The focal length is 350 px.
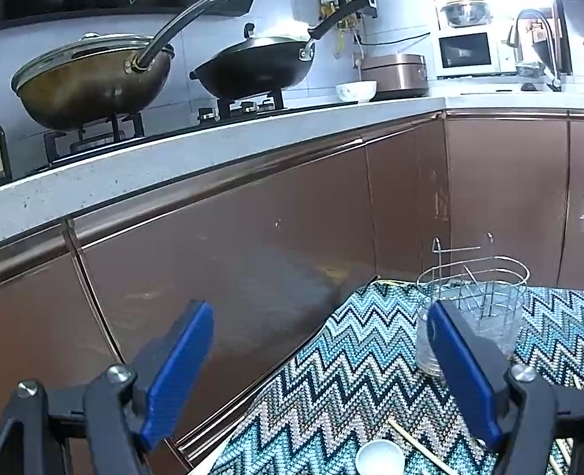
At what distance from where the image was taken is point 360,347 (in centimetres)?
50.5

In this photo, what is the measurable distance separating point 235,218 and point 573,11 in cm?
172.7

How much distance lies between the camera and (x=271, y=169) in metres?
0.49

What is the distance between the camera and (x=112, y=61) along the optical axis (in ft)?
1.44

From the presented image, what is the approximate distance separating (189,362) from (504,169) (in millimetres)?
1222

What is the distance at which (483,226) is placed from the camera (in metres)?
1.15

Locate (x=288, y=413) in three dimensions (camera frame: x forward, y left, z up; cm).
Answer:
(40.3, 0.8, -22.4)

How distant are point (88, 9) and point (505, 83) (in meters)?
1.69

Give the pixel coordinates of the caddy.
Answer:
(482,301)

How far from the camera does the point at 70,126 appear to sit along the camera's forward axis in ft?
1.66

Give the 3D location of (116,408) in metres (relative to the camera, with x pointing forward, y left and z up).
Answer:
(0.069, 0.043, -0.042)

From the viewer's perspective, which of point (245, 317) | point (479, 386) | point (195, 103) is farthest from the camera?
point (195, 103)

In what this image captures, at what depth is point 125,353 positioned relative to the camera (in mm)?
349

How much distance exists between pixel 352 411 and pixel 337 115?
47.5cm

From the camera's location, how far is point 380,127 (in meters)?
0.73

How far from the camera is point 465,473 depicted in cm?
26.4

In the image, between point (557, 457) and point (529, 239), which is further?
point (529, 239)
